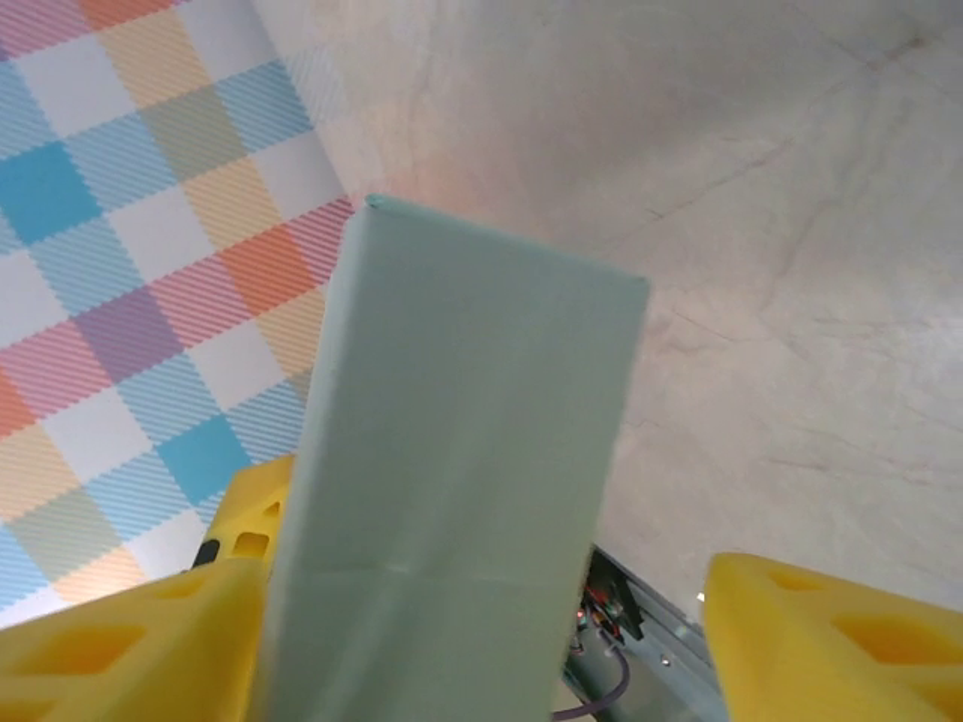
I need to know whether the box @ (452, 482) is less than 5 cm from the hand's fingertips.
Yes
